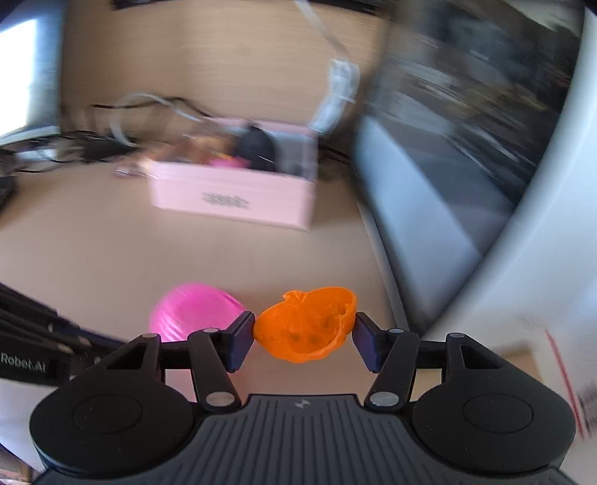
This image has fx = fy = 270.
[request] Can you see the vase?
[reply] no
[request] How far off is the point at x=502, y=346 from whoever took this picture?
[reply] 206 millimeters
[request] How far from the camera would you say the point at x=190, y=70 is?
[reply] 381 millimeters
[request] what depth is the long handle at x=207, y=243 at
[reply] I can't spot any long handle.
[request] Locate the pink box with one point.
[reply] x=231, y=196
